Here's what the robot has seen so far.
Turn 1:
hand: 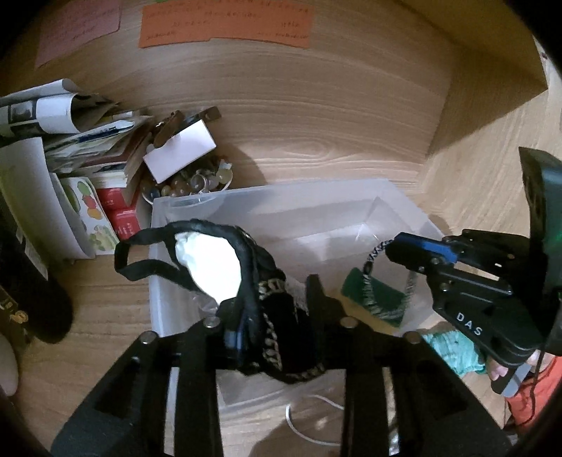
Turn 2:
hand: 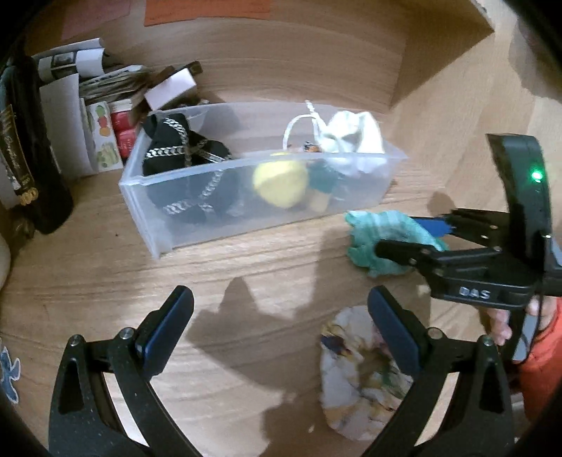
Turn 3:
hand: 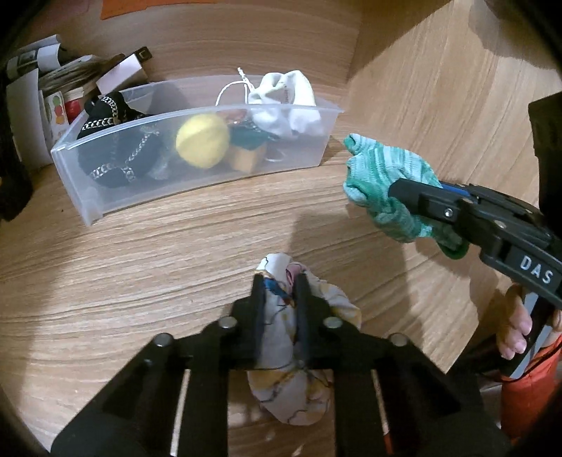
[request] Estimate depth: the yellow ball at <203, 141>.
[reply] roughly 14.6 centimeters
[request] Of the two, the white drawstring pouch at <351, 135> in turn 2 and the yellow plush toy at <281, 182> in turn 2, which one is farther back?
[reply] the white drawstring pouch
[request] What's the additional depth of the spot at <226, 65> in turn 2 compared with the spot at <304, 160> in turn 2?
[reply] roughly 12.7 centimeters
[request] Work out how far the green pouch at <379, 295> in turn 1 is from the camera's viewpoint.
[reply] roughly 16.4 centimeters
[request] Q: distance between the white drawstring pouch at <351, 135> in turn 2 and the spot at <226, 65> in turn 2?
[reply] roughly 25.7 centimeters
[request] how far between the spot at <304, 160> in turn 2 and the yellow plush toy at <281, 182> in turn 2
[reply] roughly 2.3 centimeters
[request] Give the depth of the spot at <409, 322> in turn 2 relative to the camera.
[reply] roughly 6.8 centimeters
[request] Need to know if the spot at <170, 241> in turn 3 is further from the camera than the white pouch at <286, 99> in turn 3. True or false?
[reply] false
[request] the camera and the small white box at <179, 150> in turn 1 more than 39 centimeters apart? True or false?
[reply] false
